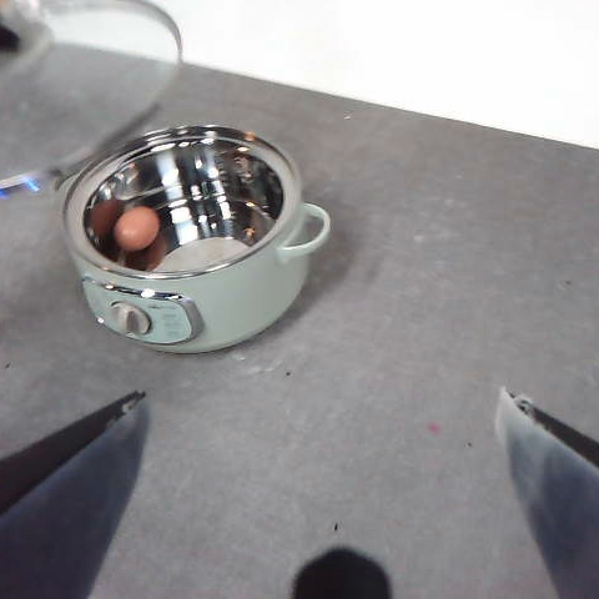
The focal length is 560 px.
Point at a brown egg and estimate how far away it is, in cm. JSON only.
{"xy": [137, 225], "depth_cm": 60.5}
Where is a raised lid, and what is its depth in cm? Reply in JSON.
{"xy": [50, 101], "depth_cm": 91.0}
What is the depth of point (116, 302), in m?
0.521
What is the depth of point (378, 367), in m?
0.588
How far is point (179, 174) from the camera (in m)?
0.622
